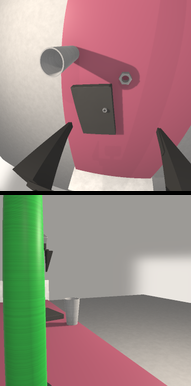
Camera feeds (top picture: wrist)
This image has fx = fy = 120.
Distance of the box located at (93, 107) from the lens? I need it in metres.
It's roughly 0.387 m from the lens.
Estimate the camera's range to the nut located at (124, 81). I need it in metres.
The nut located at (124, 81) sits about 0.334 m away.
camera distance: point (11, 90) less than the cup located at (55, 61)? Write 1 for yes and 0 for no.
0
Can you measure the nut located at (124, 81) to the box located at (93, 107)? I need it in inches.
Roughly 5.1 in in a straight line.
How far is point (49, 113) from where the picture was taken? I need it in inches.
It's roughly 56.3 in from the lens.
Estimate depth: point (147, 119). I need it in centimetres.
Maybe 38.9 cm.
